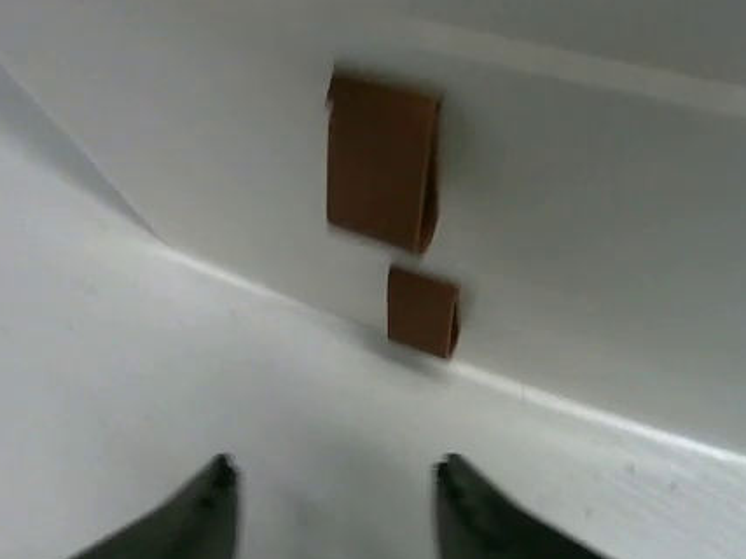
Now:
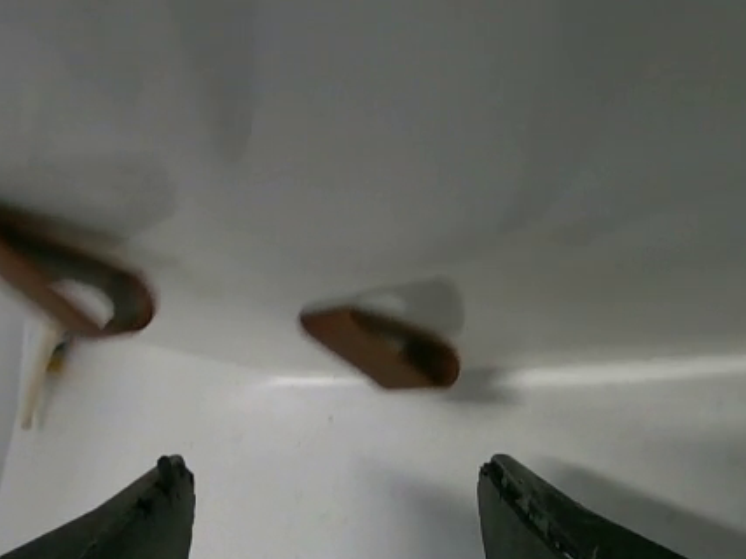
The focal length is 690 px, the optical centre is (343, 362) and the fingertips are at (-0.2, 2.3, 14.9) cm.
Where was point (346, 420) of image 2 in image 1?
[255, 326]
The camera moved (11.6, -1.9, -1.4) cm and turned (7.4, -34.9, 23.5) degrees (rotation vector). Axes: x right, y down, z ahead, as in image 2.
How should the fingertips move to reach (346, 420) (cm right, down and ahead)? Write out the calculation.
Same point in image 1: (255, 326)
Lens distortion: small
Corrected for the turn = (255, 326) rotated by (-7.4, 34.9, -23.5) degrees = (703, 364)
Shift in x = 703 - 346 = 357 px
Pixels from centre = 703 - 343 = 360 px
Depth = (focal length * move right - pixels from centre * move ahead) / shift = (690 * 11.6 - 360 * (-1.4)) / 357 = (8004 - (-504)) / 357 = 8508 / 357 = 23.8 cm
Right of the camera = (x - centre x) * depth / focal length = (346 - 343) * 23.8 / 690 = 0.1 cm
Down from the camera = (y - centre y) * depth / focal length = (420 - 362) * 23.8 / 690 = 2.0 cm
Offset = (right, down, depth) - fingertips = (0.1, 2.0, 23.8) - (-0.2, 2.3, 14.9) = (0.3, -0.3, 8.9) cm
Would the fingertips close on that exact spot? no
